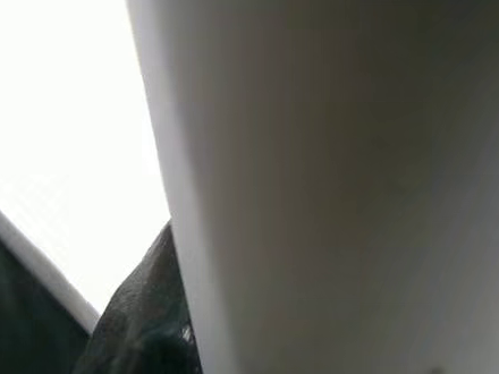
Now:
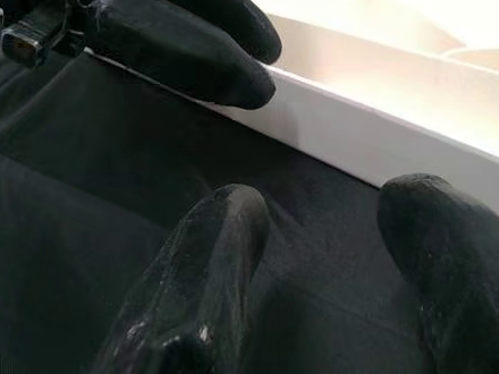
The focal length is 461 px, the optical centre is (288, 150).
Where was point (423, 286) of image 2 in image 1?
on the gripper
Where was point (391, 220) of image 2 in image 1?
on the gripper
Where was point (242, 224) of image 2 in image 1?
on the gripper
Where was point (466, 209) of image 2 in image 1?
on the gripper
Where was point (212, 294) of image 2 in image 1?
on the gripper
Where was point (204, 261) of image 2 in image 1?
on the gripper
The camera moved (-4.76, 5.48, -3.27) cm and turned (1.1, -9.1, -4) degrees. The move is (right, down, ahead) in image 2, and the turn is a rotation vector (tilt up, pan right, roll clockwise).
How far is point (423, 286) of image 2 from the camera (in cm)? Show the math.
In image 1: it moves with the camera, so can't triangulate
Depth by eye ≈ 8.0 cm
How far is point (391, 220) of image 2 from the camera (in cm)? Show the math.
In image 1: it moves with the camera, so can't triangulate
Depth by eye ≈ 10.2 cm
